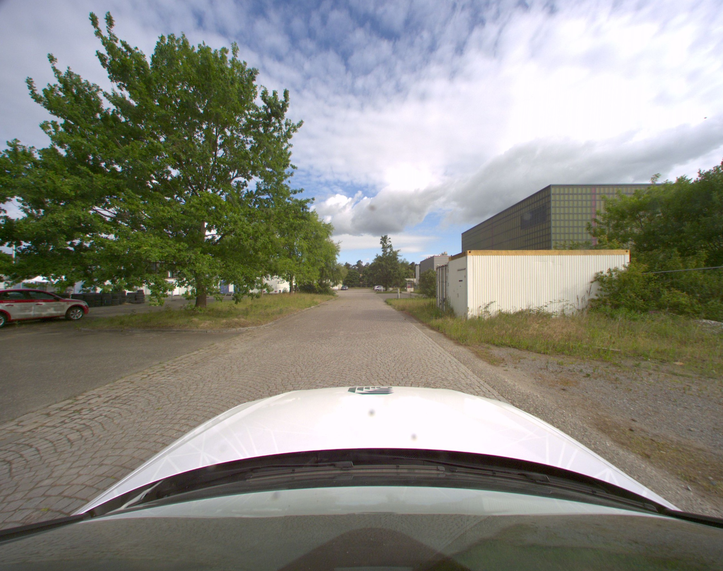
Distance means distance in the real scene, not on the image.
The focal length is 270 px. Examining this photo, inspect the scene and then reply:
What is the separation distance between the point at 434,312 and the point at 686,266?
8.89 meters

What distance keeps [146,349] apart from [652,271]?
15.4 m

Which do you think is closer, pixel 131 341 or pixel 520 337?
pixel 520 337

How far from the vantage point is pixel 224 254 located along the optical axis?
34.2 feet

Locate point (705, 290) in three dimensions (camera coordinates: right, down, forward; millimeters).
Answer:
(11119, 198, 8864)

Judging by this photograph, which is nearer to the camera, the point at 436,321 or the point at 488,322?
the point at 488,322

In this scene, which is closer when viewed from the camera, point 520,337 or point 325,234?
point 520,337

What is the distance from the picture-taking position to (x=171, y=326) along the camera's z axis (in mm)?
9711

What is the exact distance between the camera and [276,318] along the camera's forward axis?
12.5 meters

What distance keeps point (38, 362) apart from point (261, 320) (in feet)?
20.3

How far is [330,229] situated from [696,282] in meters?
27.1

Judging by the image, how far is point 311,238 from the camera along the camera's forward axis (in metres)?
28.5

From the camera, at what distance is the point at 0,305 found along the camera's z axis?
993 centimetres

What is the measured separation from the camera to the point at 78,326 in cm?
1020

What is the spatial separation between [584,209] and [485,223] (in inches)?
556

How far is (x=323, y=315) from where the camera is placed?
559 inches

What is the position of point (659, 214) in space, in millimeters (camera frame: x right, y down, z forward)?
(14064, -3292, 12977)

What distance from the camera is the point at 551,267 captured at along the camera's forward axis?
10.2m

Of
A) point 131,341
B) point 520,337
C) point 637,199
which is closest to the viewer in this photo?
point 520,337

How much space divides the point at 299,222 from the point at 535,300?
31.8 ft

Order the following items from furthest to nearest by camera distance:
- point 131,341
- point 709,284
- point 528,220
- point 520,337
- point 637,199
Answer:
point 528,220, point 637,199, point 709,284, point 131,341, point 520,337

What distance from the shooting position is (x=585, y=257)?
1017 cm

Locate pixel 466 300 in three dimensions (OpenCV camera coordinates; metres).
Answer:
(3.81, 0.63, 10.31)
